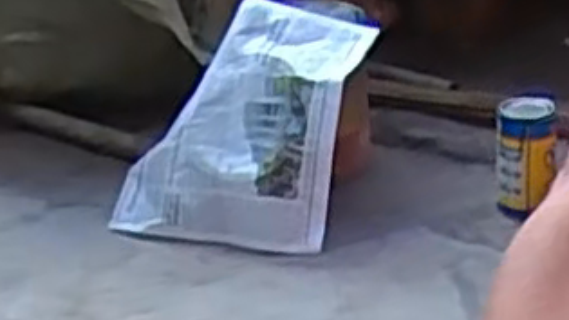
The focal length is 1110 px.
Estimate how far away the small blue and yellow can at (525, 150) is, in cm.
134.3
